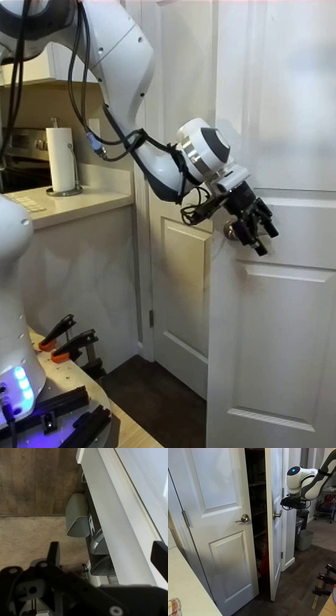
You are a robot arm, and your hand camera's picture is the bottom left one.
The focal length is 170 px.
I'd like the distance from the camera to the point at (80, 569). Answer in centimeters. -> The point at (80, 569) sits about 281.9 centimeters away.
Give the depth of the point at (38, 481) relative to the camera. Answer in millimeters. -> Depth: 1238 millimeters.
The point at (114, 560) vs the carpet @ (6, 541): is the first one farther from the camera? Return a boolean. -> false
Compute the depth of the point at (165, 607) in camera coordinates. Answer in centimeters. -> It's about 7.5 centimeters away.
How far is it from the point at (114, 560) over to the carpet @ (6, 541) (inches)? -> Close to 55.4 inches.
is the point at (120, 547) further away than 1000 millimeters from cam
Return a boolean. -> false
